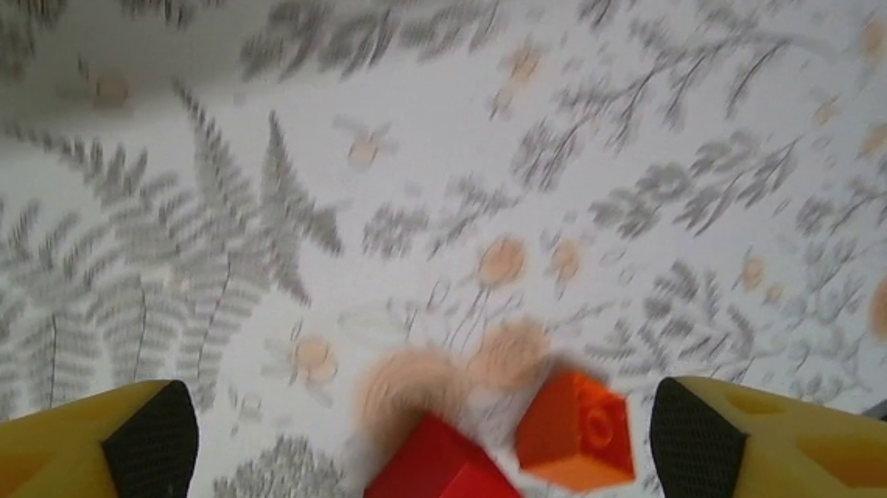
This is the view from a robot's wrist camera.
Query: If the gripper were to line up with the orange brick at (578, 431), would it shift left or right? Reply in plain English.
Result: It's right for the orange brick at (578, 431).
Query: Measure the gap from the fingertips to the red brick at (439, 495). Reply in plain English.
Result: That's about 4.4 inches.
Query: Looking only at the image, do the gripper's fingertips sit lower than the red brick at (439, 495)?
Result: No.
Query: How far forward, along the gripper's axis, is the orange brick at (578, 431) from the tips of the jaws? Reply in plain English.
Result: 3.2 inches or so.
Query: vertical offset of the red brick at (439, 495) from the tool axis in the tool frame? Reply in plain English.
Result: Go 3.8 inches down.
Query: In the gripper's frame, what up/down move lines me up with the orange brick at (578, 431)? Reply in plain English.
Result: Move 3.8 inches down.
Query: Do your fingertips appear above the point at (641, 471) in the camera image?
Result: Yes.
